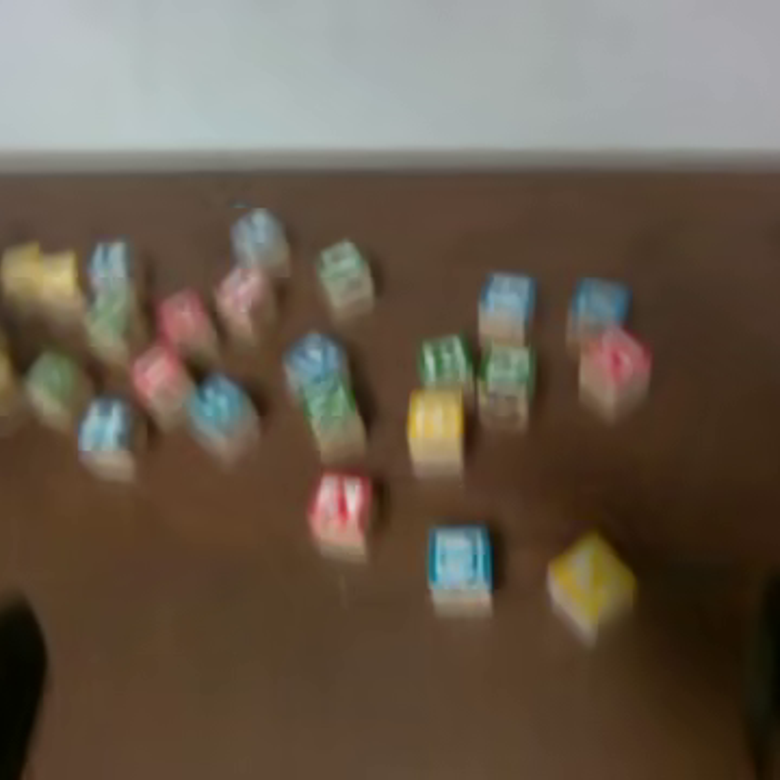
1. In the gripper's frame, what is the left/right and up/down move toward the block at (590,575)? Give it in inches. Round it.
4 right; 6 down
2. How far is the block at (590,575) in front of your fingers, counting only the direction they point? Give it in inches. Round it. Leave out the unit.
8
